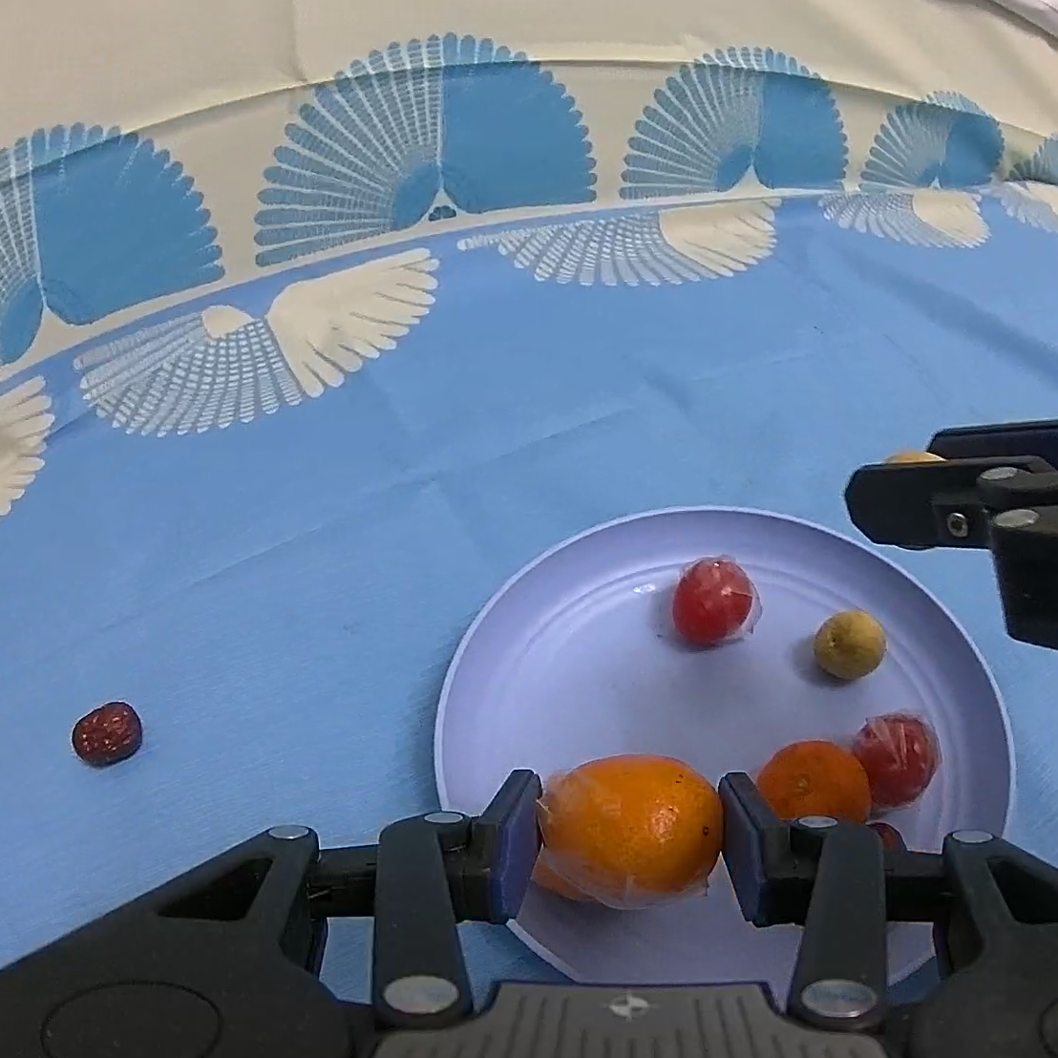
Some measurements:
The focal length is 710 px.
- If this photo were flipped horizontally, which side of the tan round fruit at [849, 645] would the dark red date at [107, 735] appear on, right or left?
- right
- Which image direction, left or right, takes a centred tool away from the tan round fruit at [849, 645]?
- left
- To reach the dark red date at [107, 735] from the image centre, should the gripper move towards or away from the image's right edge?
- away from
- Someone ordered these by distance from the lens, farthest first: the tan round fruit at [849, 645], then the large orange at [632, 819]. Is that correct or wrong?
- correct
